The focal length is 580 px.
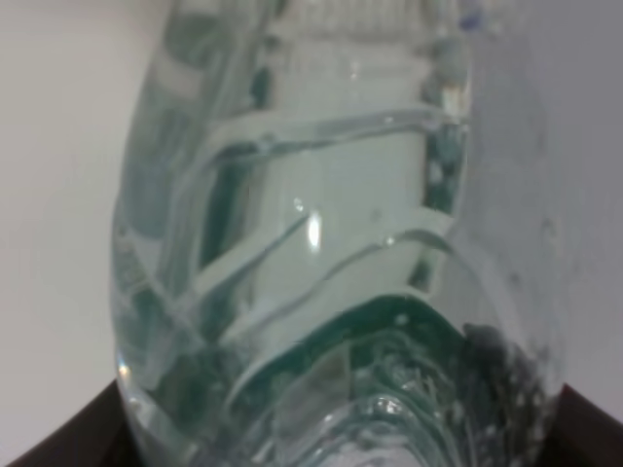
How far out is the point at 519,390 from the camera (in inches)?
3.60

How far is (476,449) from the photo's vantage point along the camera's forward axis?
108mm

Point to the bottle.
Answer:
(311, 242)

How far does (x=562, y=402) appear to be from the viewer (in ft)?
0.286

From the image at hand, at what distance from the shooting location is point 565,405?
86mm

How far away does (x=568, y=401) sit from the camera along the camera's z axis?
0.288 ft
